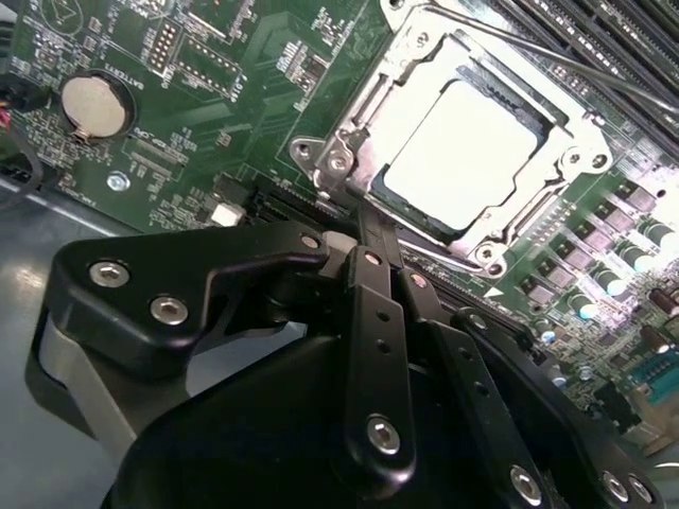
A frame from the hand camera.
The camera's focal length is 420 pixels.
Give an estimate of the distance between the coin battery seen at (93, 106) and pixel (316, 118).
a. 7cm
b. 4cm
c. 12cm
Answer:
a. 7cm
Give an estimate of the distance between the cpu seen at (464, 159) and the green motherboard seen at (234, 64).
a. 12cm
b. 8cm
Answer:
b. 8cm
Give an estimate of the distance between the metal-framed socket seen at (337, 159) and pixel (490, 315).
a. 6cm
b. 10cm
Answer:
b. 10cm
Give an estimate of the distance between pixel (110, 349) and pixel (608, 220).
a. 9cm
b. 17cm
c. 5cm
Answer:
b. 17cm
